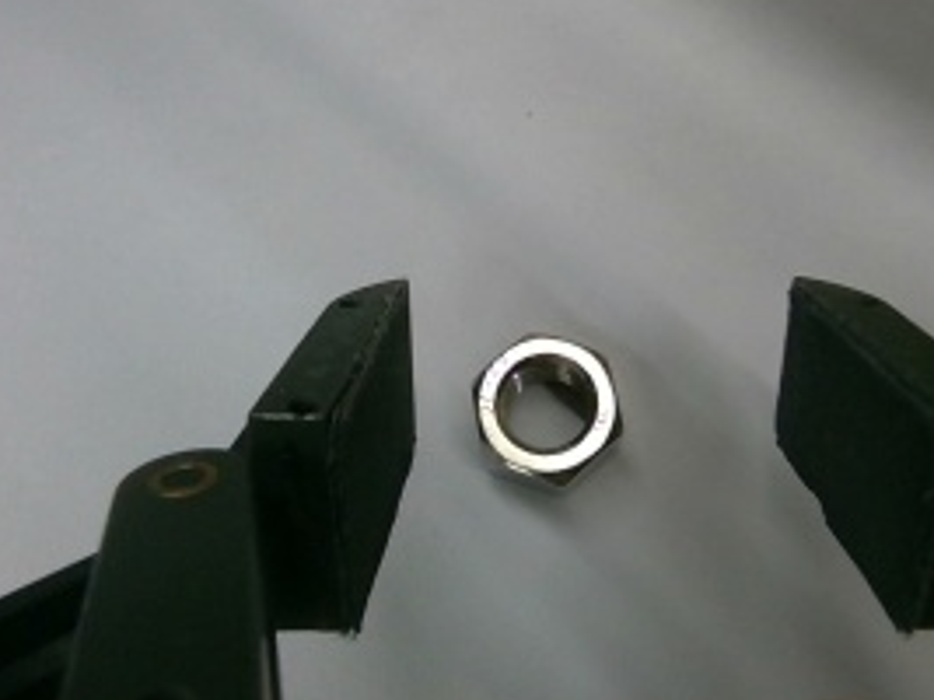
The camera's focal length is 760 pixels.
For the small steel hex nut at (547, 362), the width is 2.2cm.
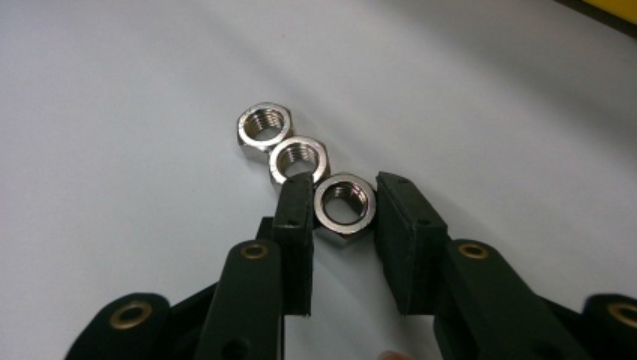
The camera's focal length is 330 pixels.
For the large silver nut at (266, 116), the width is 2.3cm.
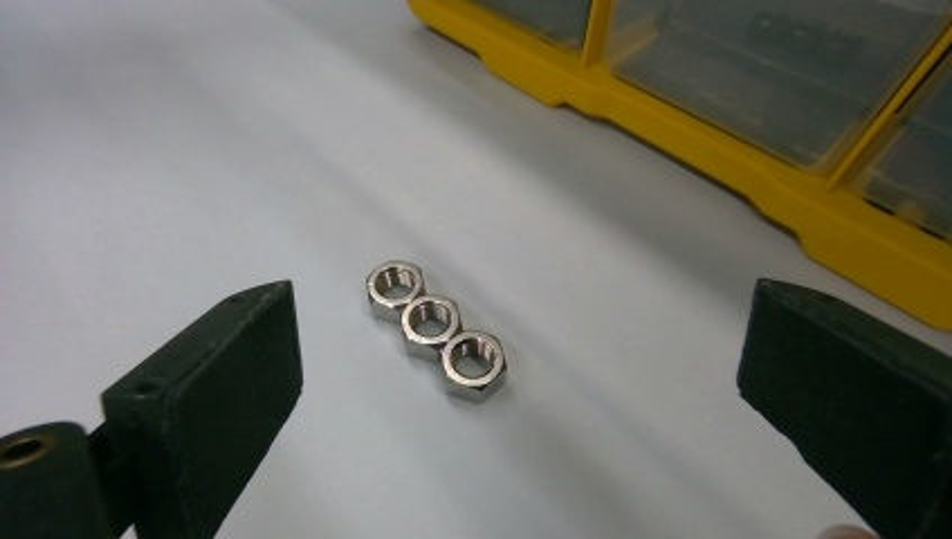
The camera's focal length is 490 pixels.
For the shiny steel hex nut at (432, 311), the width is 2.0cm.
